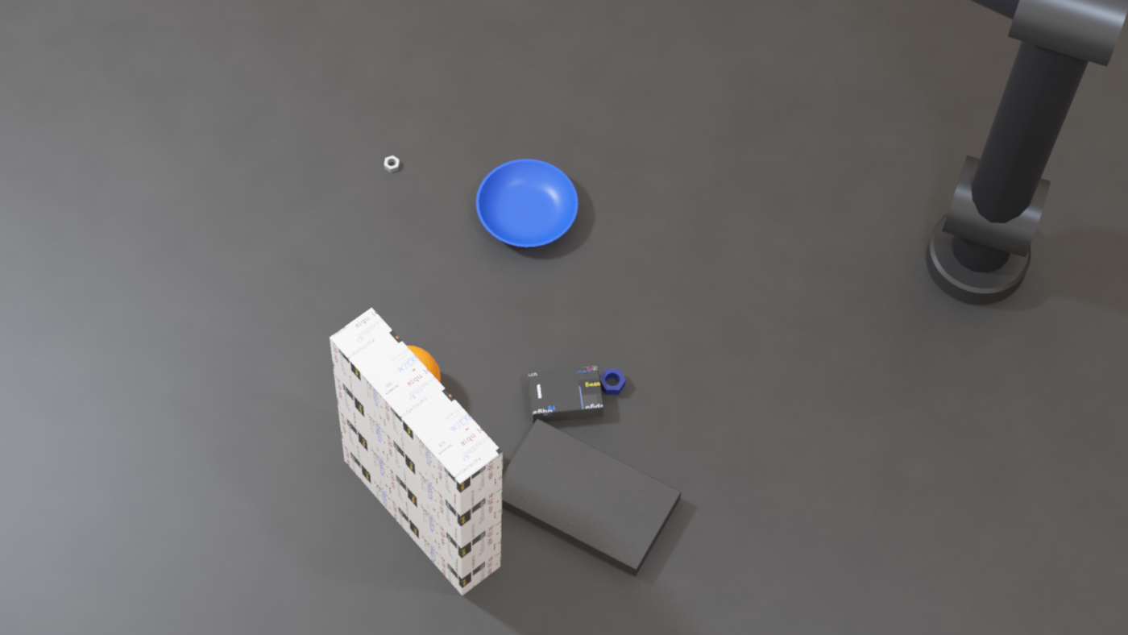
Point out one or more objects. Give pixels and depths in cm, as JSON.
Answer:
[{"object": "nut", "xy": [391, 168], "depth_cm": 283.3}]

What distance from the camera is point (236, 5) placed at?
115.95 inches

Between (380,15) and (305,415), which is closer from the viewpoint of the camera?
(305,415)

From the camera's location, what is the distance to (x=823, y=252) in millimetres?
2807

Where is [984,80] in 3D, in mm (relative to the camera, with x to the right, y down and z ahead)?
(508, -287, 2926)

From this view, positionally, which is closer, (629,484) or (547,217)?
(629,484)

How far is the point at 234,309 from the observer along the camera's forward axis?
2.75 metres

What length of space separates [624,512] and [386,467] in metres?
0.27

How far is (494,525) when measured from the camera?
249.8 centimetres

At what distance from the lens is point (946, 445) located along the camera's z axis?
2.70 m

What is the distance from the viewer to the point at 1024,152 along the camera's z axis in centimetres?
249.3

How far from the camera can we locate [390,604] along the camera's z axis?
2588 mm

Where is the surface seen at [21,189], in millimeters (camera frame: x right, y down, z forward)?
(-631, -148, 2814)

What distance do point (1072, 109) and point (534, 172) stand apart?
2.148 feet

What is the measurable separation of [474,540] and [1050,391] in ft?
2.29

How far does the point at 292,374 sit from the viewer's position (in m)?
2.71

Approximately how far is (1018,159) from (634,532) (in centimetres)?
56.8

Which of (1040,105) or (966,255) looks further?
(966,255)
